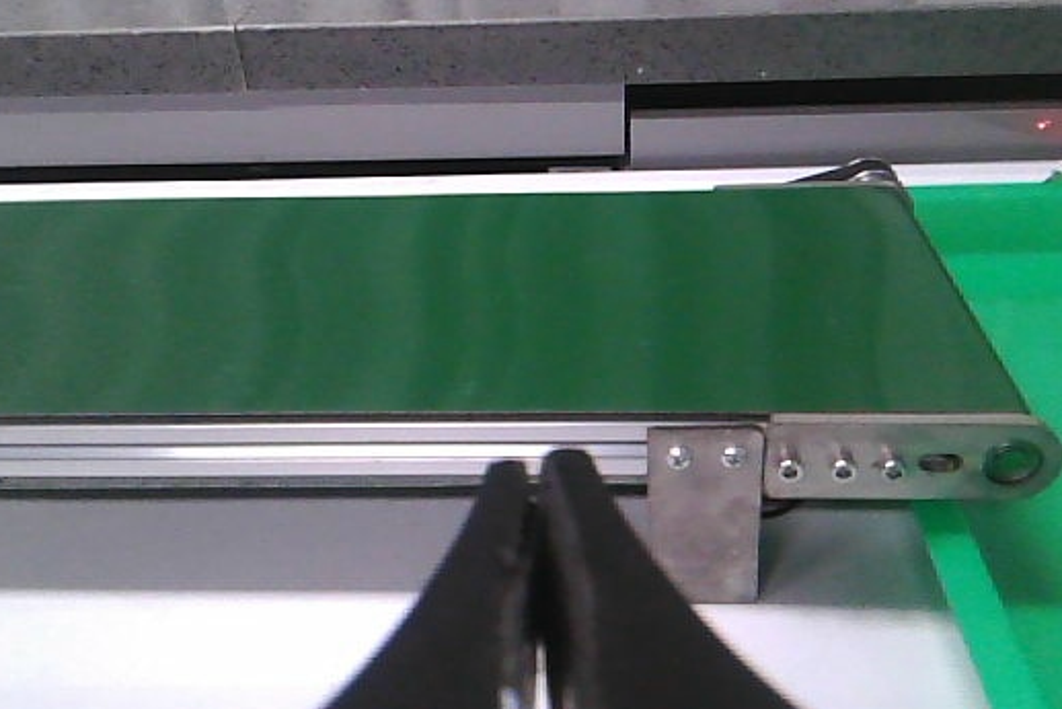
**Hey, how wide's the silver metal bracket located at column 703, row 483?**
3.2 centimetres wide.

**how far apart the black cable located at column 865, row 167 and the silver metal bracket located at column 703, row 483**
Estimated: 33.6 centimetres.

